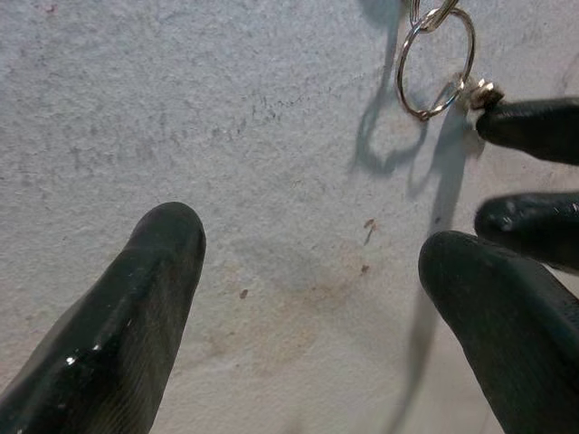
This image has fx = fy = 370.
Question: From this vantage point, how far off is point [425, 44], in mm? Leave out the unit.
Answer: 138

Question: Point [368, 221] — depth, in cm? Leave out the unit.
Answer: 16.6

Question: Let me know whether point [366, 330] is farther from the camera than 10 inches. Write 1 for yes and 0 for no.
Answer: 0

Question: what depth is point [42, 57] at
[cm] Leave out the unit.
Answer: 8.5

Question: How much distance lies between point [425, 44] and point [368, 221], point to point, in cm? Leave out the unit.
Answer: 7.5

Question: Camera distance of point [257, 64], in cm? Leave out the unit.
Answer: 11.1

